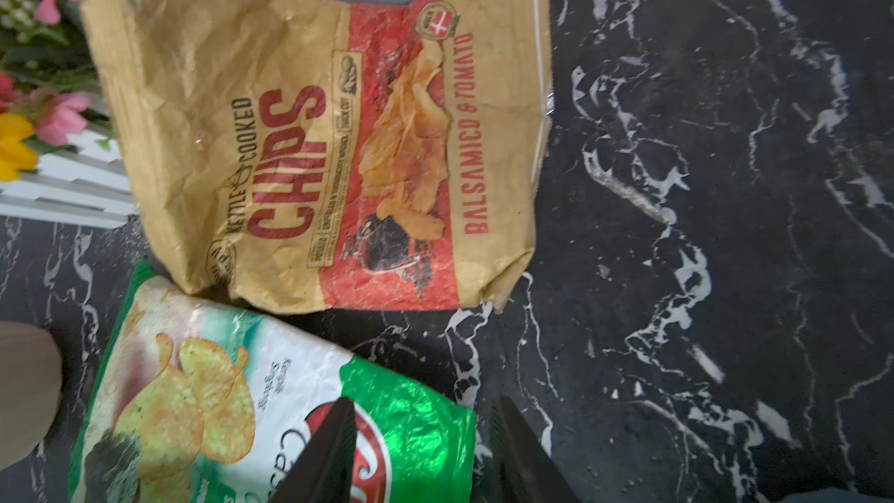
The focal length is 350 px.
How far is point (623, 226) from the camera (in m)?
0.208
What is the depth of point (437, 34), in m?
0.235
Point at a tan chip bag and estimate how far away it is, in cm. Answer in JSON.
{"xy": [333, 136], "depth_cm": 26.2}
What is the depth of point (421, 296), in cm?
20.8
